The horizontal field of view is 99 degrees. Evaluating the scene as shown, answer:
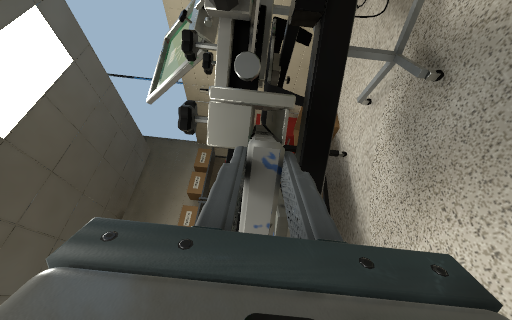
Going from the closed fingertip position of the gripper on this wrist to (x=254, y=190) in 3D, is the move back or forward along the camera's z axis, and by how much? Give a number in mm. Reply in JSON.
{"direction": "back", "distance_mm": 19}

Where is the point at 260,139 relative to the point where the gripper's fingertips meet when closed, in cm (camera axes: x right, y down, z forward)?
(-0.3, -1.9, -1.3)

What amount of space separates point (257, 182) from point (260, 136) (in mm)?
60

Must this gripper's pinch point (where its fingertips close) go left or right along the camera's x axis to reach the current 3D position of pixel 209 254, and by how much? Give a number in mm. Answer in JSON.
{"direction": "left", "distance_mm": 22}

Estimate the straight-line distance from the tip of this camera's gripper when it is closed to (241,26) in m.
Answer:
0.228

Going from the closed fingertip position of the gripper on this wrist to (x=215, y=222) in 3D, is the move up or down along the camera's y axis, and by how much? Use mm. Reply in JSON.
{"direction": "down", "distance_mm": 27}

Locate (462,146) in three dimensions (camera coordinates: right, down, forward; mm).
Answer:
(970, -63, 1023)

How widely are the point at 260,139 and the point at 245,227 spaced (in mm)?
80

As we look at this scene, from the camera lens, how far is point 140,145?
4449mm

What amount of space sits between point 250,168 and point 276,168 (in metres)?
0.022

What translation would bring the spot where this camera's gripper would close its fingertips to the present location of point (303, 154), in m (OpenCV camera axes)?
(0.084, -0.011, 0.210)

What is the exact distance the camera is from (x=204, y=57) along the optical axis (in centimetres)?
45.0

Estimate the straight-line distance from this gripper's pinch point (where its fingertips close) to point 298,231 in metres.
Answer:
0.106

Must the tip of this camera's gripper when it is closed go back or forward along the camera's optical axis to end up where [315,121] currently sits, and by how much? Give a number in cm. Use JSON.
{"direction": "forward", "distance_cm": 19.7}

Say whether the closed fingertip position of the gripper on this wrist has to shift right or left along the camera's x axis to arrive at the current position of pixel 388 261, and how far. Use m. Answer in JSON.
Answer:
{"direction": "right", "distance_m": 0.036}

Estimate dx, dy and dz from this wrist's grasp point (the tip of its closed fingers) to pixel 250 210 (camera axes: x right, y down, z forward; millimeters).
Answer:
(-12, 44, -16)

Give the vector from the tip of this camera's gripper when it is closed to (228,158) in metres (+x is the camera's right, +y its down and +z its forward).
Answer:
(-0.261, -0.014, 1.804)

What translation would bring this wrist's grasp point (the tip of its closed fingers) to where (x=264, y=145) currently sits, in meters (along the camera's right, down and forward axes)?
(0.000, -0.013, -0.025)

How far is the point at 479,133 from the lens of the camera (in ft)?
3.125

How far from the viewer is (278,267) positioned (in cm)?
6.5
